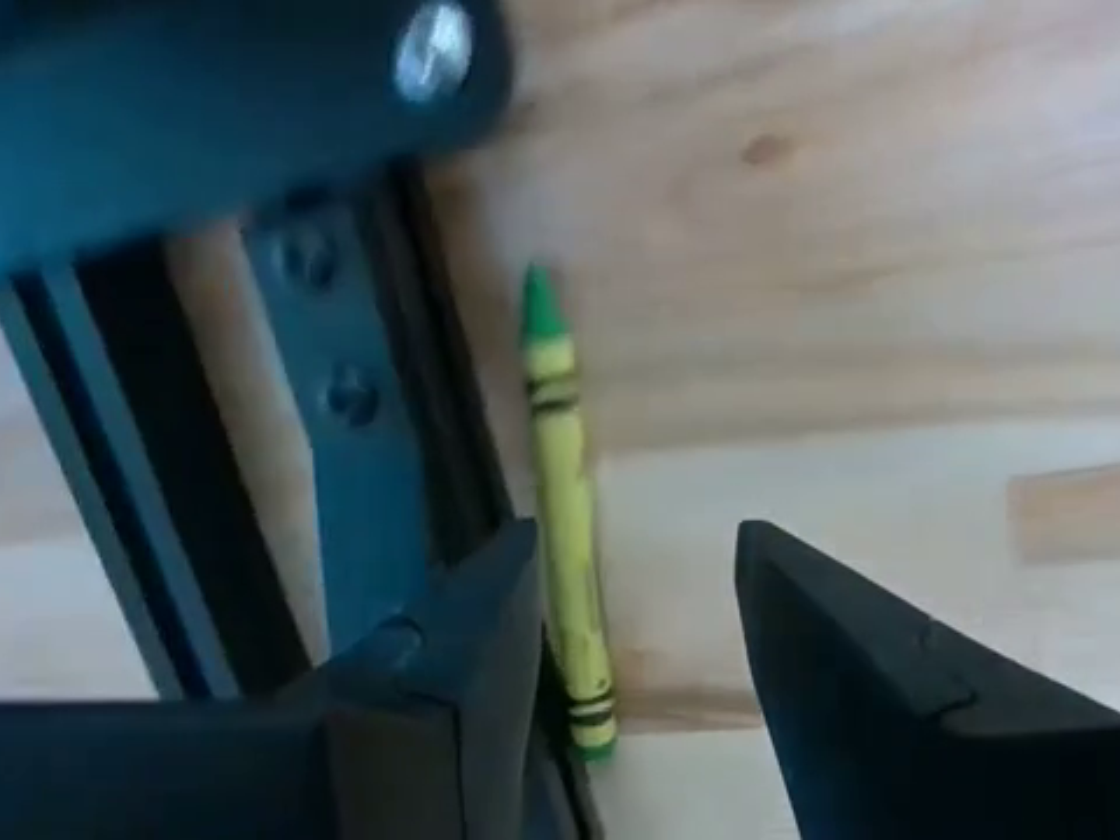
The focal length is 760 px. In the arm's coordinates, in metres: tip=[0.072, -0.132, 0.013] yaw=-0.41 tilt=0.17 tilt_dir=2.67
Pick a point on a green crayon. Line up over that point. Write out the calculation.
Green crayon: at (563, 505)
Where the gripper would land: (660, 492)
Gap right in the image: about -0.016 m
Gap up in the image: about -0.003 m
Image right, in the arm's axes = (cos(yaw), sin(yaw)) = (cos(-0.41), sin(-0.41)) = (0.917, -0.399)
Image up, in the arm's axes = (-sin(yaw), cos(yaw)) = (0.399, 0.917)
Move = gap right * image right + gap up * image up = -0.016 * (0.917, -0.399) + (-0.003) * (0.399, 0.917) = (-0.016, 0.004) m
New position = tip + move = (0.072, -0.132) + (-0.016, 0.004) = (0.056, -0.128) m
Length of the move = sqrt((-0.016)^2 + 0.004^2) = 0.016 m
Lined up before moving (within 0.02 m)? 0.016 < 0.02, so yes
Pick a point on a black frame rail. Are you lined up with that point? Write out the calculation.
Black frame rail: at (353, 444)
Where the gripper would land: (660, 492)
Gap right in the image: about -0.043 m
Gap up in the image: about 0.015 m
Image right, in the arm's axes = (cos(yaw), sin(yaw)) = (cos(-0.41), sin(-0.41)) = (0.917, -0.399)
Image up, in the arm's axes = (-sin(yaw), cos(yaw)) = (0.399, 0.917)
Move = gap right * image right + gap up * image up = -0.043 * (0.917, -0.399) + 0.015 * (0.399, 0.917) = (-0.033, 0.031) m
New position = tip + move = (0.072, -0.132) + (-0.033, 0.031) = (0.039, -0.101) m
Length of the move = sqrt((-0.033)^2 + 0.031^2) = 0.045 m
Lined up (within 0.02 m)? 0.045 >= 0.02, so no
